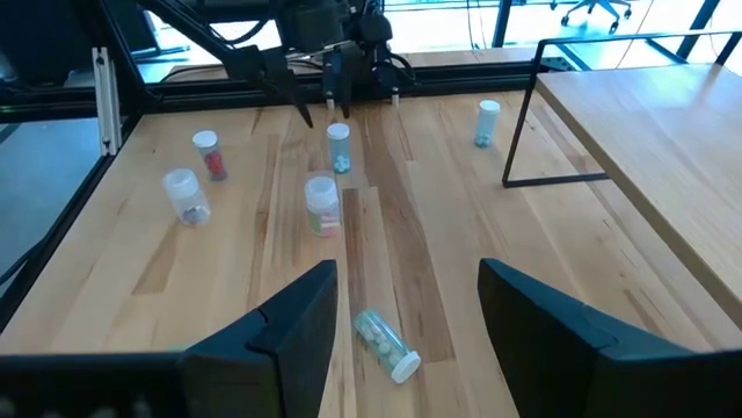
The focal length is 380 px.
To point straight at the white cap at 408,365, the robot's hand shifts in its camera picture down.
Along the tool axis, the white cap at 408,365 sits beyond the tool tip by 5 in.
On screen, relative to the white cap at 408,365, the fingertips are higher.
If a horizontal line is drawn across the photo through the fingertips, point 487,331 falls below it.
